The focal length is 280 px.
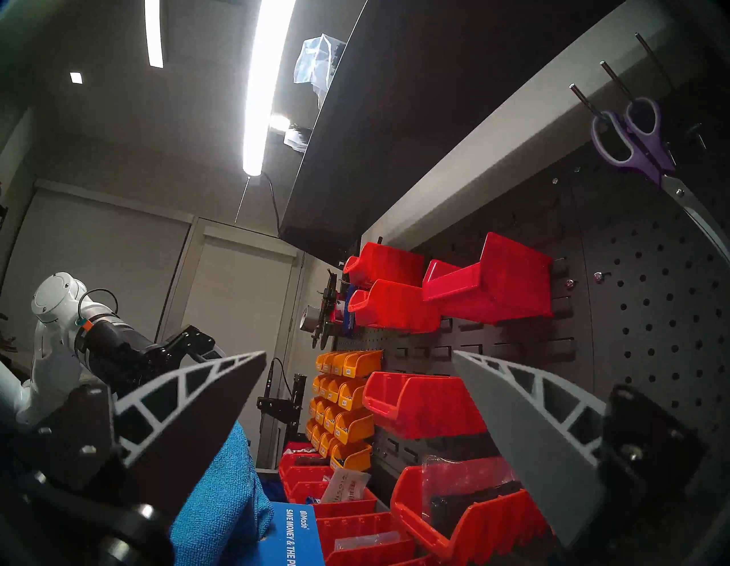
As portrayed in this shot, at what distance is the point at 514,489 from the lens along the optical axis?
0.262 metres

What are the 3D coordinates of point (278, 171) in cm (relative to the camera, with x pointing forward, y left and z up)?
(252.8, 76.7, 101.9)

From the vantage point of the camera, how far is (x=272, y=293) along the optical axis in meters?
2.615

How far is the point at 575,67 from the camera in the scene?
1.453 feet

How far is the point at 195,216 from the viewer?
8.098 ft

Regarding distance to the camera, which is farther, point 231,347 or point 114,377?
point 231,347

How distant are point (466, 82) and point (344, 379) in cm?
75.5

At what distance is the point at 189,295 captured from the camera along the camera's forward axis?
7.595ft

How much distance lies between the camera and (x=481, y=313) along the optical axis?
35.2 centimetres

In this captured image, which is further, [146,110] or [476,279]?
[146,110]

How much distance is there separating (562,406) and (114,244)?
307.6 centimetres

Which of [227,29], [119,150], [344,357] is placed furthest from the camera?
[119,150]

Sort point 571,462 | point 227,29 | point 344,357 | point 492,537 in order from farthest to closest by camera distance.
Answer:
point 227,29
point 344,357
point 492,537
point 571,462

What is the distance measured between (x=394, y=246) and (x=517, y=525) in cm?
94.1

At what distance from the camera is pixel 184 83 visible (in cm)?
173.5

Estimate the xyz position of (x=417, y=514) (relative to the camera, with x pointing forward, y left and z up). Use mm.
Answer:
(259, -60, -247)

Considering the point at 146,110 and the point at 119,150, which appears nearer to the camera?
the point at 146,110

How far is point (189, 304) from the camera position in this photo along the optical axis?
2299 millimetres

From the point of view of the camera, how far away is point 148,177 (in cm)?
237.4

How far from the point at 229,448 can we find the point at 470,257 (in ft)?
1.493

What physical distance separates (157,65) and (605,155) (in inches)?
93.20

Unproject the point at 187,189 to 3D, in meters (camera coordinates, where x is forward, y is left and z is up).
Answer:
(2.508, 1.664, 0.878)

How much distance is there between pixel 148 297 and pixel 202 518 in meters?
2.640
